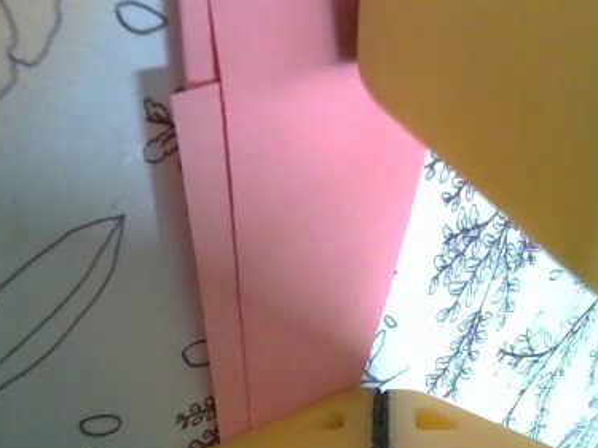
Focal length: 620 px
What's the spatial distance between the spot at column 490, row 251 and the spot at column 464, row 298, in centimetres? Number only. 1.0
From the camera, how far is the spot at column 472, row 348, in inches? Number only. 4.5
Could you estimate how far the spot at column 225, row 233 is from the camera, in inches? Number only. 2.6
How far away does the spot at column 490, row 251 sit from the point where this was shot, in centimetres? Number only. 10.8
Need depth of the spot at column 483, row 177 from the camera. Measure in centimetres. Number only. 6.1
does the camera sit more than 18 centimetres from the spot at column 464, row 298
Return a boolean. false
